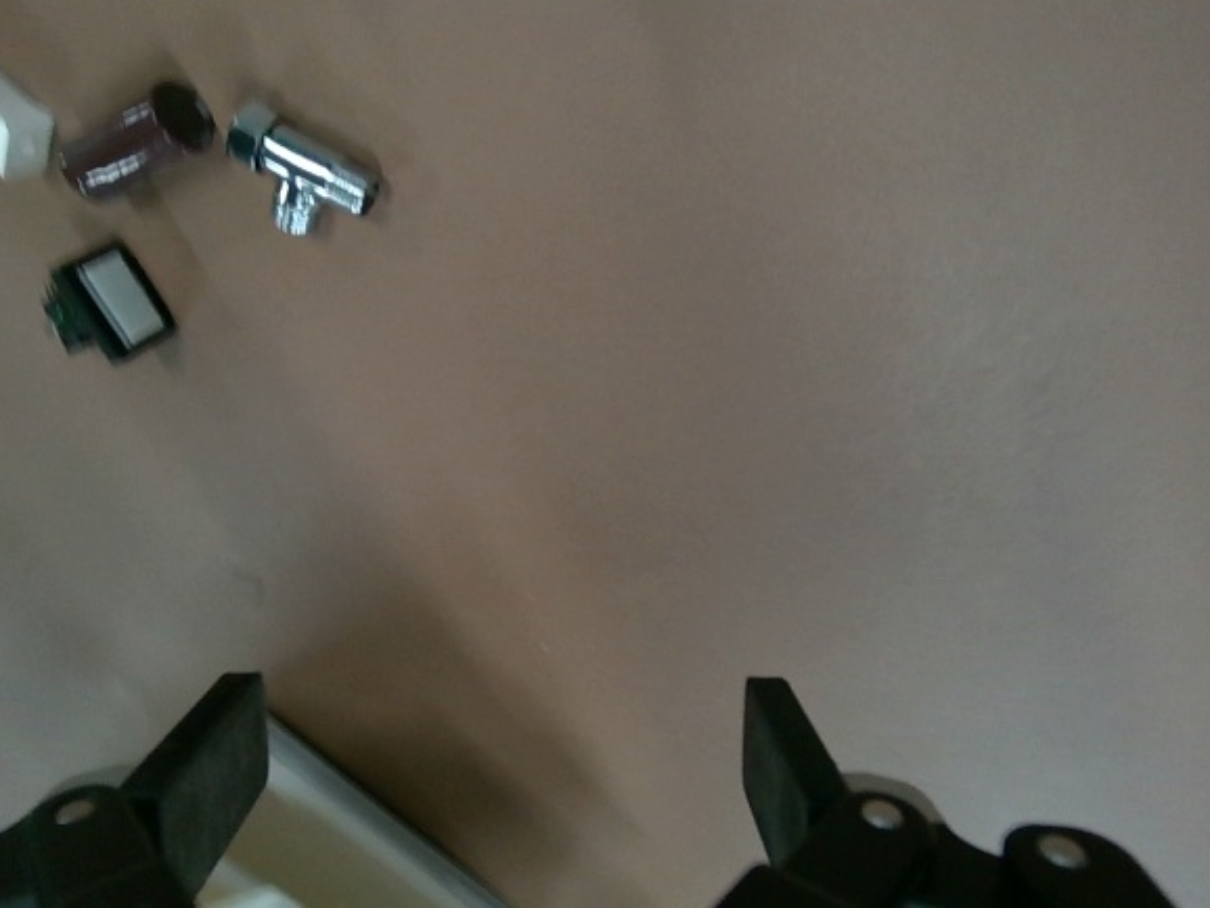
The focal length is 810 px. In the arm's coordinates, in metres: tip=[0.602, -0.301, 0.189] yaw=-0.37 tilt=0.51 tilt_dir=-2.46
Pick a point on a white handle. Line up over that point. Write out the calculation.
White handle: pixel (19, 124)
Where the gripper would land: (655, 332)
Offset right in the image: about -0.274 m
Offset up in the image: about 0.075 m
Image right, in the arm's axes = (cos(yaw), sin(yaw)) = (cos(-0.37), sin(-0.37)) = (0.932, -0.362)
Image up, in the arm's axes = (-sin(yaw), cos(yaw)) = (0.362, 0.932)
Move = offset right * image right + offset up * image up = -0.274 * (0.932, -0.362) + 0.075 * (0.362, 0.932) = (-0.228, 0.169) m
Goal = tip + move = (0.602, -0.301) + (-0.228, 0.169) = (0.374, -0.132) m
Distance to move = sqrt((-0.228)^2 + 0.169^2) = 0.284 m
Lined up before the move (within 0.02 m)? 0.284 >= 0.02, so no
